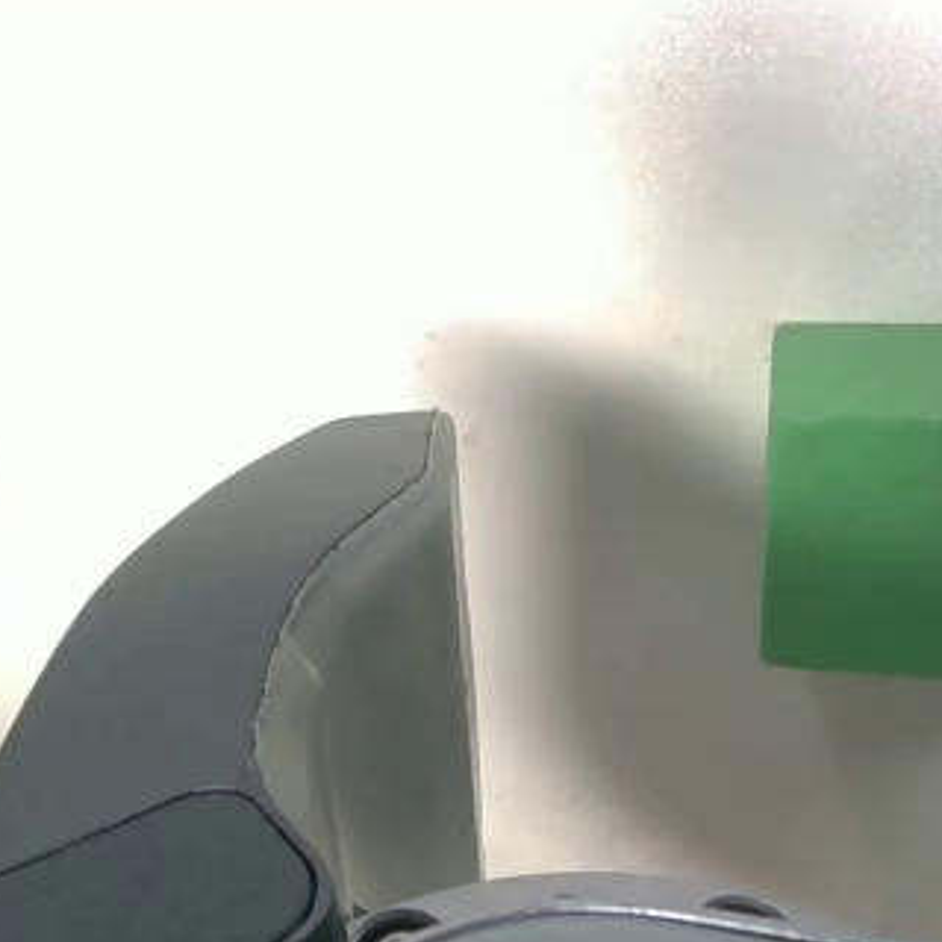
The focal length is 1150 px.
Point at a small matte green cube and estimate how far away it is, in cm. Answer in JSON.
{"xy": [928, 443], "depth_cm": 14.9}
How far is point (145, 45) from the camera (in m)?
0.190
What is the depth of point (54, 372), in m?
0.226
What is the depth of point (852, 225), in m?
0.175
